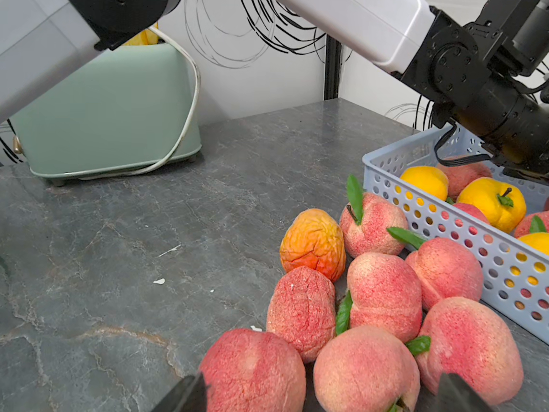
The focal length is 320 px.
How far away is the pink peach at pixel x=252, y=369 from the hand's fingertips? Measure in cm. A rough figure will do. 11 cm from the fingertips.
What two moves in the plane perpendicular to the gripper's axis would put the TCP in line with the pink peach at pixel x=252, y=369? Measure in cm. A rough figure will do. Shift 4 cm to the left and 8 cm down.
